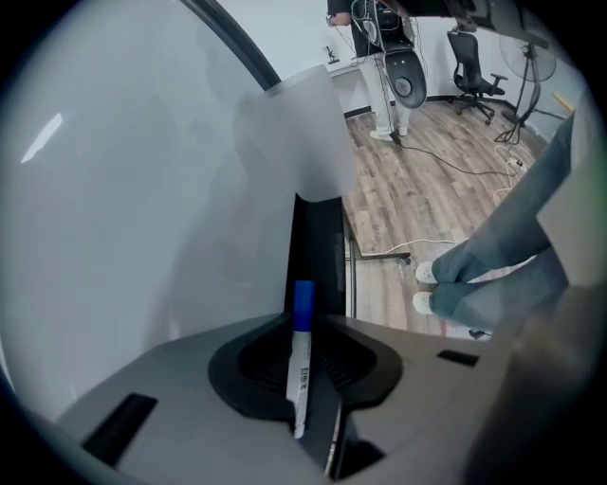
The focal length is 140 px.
> Please report the distance between the lens and point 391,136.
A: 614.1 cm
B: 94.0 cm
C: 175.7 cm
D: 328.5 cm
B
> How much farther from the viewer is point 394,272 than the whiteboard marker at 301,360?
A: 143.4 cm
B: 72.2 cm
B
> Which is farther out, point 248,325 or point 358,226?
A: point 358,226
B: point 248,325
A
